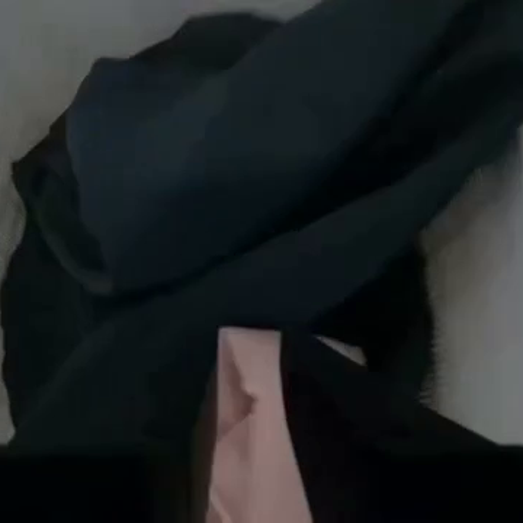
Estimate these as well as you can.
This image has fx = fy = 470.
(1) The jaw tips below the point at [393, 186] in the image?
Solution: yes
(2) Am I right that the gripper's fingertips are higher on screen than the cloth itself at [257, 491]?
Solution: yes
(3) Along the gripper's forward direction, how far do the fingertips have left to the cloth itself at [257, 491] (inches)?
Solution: 1.8
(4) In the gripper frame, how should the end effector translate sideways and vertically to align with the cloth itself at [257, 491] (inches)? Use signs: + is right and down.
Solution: 0.4, 3.5
